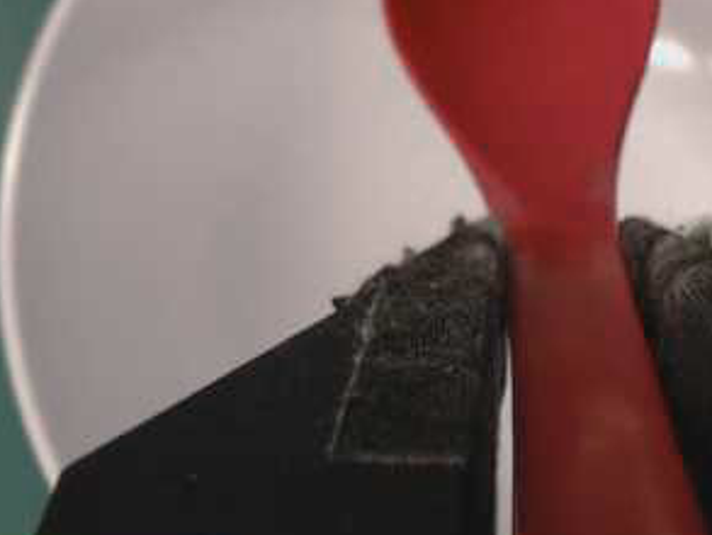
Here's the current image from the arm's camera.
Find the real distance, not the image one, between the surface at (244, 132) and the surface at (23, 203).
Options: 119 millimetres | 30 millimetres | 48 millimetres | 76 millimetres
48 millimetres
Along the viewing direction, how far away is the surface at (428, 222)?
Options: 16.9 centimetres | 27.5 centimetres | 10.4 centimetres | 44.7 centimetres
27.5 centimetres
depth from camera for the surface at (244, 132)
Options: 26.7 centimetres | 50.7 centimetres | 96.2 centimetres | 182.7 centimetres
26.7 centimetres
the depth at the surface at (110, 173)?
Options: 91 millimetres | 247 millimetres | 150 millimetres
247 millimetres
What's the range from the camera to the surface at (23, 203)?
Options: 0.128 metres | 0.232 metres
0.232 metres
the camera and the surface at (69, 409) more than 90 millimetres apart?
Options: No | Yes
Yes
